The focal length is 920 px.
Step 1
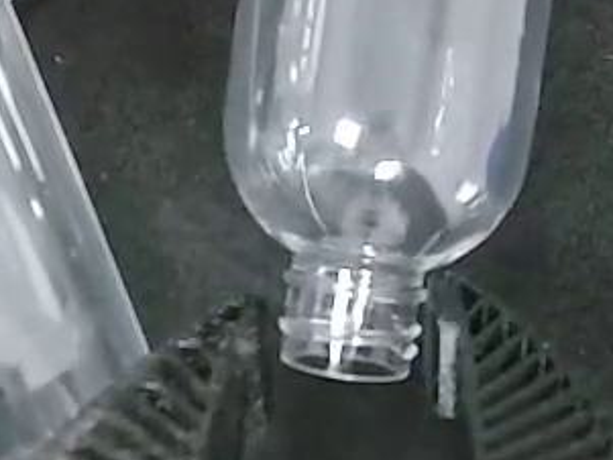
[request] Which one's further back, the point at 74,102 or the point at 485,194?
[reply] point at 74,102
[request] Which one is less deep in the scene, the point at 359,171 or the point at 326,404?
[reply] point at 359,171
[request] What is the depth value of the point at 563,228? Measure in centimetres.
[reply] 15.2
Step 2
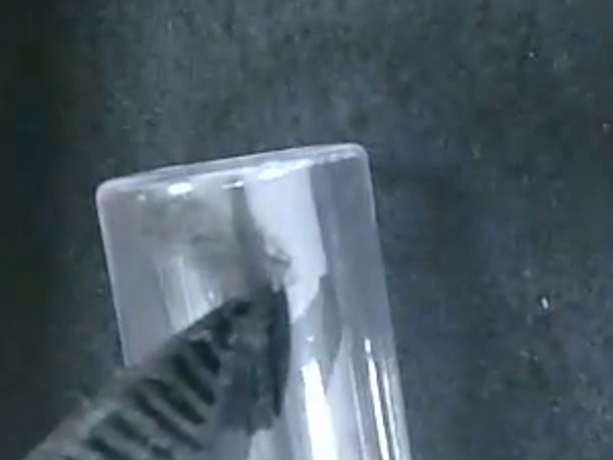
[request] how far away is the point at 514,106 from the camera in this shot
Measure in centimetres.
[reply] 15.5
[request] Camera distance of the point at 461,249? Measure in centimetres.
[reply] 16.0
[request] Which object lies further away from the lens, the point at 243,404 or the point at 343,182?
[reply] point at 343,182
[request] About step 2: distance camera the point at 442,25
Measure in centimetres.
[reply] 15.5
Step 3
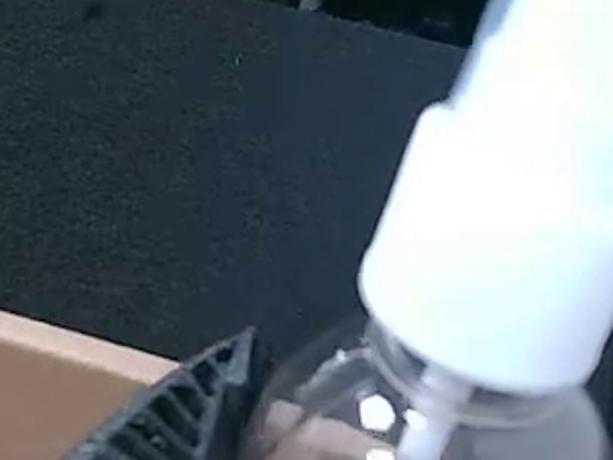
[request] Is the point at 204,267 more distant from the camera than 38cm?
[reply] no
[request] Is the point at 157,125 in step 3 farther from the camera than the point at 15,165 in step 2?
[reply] yes
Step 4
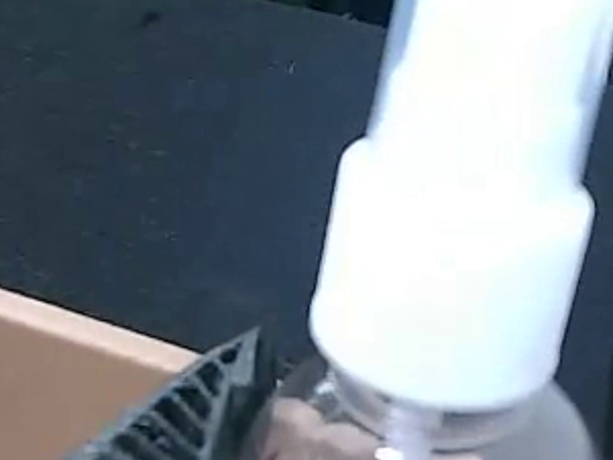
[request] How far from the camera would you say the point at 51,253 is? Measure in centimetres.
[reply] 23.7
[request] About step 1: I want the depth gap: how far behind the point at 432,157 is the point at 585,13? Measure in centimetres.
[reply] 3.4
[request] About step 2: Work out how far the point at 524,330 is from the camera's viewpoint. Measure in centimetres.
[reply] 16.1
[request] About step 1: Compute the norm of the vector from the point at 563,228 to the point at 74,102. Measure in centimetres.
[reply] 8.3
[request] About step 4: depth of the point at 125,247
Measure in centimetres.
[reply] 24.1
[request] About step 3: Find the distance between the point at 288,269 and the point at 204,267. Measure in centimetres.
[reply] 2.1
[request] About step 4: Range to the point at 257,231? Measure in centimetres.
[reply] 24.8
